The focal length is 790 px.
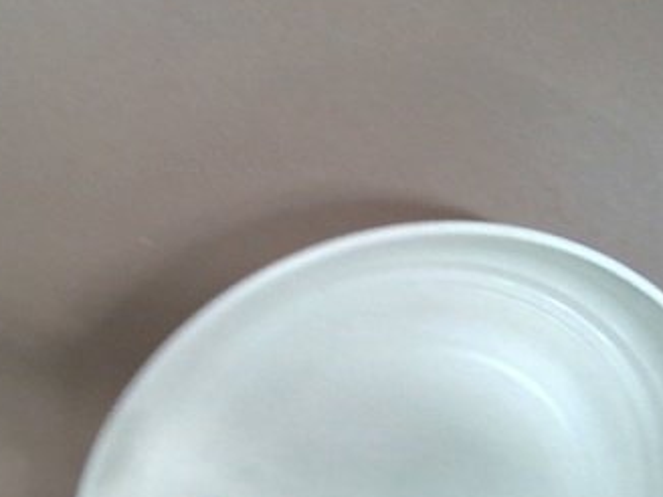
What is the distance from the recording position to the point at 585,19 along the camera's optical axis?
0.224 m

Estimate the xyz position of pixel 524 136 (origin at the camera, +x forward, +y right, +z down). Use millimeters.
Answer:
(227, 54, -31)

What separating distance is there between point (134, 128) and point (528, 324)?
0.405ft

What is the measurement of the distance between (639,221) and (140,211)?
0.144 metres

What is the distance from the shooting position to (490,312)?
0.227 metres

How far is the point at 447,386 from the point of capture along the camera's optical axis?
23.2 centimetres

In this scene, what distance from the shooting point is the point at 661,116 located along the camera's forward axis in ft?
0.763

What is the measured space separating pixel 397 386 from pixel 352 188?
59 millimetres

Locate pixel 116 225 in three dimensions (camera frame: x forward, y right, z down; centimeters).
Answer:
(21.3, -6.0, -0.6)

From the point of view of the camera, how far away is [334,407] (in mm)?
227

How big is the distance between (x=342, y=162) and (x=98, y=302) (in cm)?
7.9

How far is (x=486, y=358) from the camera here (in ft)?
0.761

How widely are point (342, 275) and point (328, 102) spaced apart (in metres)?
0.047

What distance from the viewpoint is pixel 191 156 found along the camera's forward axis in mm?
213

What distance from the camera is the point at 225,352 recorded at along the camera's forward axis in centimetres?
21.3

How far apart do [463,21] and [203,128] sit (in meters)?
0.076

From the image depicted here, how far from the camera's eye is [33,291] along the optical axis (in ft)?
0.696

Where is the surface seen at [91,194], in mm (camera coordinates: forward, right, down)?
(210, -65, -15)

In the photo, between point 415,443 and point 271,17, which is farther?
point 415,443

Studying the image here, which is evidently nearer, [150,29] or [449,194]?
[150,29]
